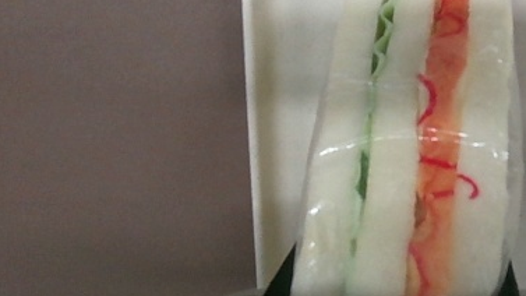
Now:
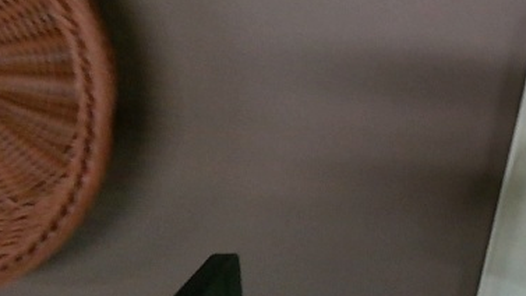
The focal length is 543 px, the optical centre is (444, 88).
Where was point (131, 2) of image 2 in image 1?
out of view
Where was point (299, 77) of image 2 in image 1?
out of view
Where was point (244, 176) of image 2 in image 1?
out of view
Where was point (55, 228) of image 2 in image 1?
out of view
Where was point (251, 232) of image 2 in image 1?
out of view
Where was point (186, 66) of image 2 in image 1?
out of view
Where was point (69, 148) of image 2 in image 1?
out of view
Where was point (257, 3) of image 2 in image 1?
out of view
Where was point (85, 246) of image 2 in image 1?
out of view
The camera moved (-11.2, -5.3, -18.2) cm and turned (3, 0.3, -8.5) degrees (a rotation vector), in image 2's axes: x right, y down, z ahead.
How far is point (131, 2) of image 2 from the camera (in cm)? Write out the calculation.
Match in image 1: out of view, so can't triangulate
Depth ≈ 36.2 cm
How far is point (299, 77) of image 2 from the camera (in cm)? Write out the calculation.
Match in image 1: out of view, so can't triangulate
Depth ≈ 37.2 cm
